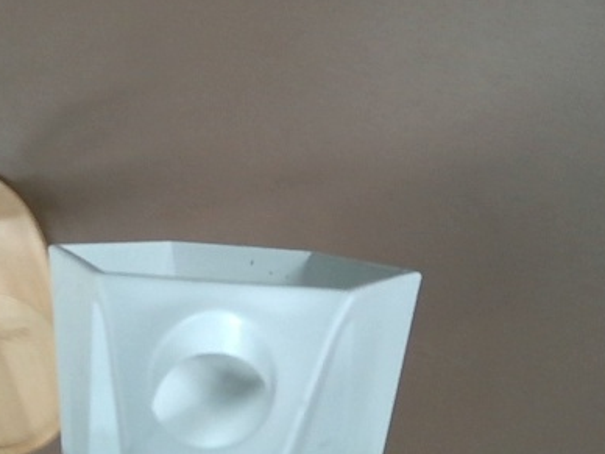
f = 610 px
(1) hey which is further back, the surface at (134, 95) or the surface at (242, 298)
Solution: surface at (134, 95)
(2) What distance is the surface at (365, 284) from the camera at, in cm?
Solution: 13.8
(3) Tell me how far into the scene the surface at (354, 230) sits, measured from the camera. Use cm.
Solution: 46.1
